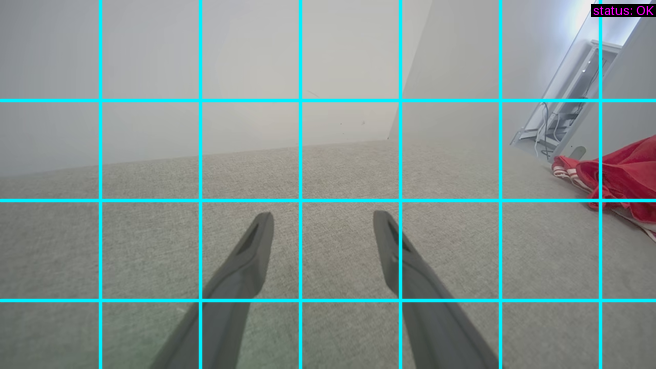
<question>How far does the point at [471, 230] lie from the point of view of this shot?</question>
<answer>0.201 m.</answer>
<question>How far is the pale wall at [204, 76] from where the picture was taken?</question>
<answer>0.382 m.</answer>
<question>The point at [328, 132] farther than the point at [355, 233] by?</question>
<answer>0.370 m.</answer>
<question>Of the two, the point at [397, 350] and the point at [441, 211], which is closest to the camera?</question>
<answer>The point at [397, 350].</answer>
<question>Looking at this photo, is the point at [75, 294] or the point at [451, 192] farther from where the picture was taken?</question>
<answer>The point at [451, 192].</answer>
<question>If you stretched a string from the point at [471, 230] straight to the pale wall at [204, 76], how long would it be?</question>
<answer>0.408 m.</answer>
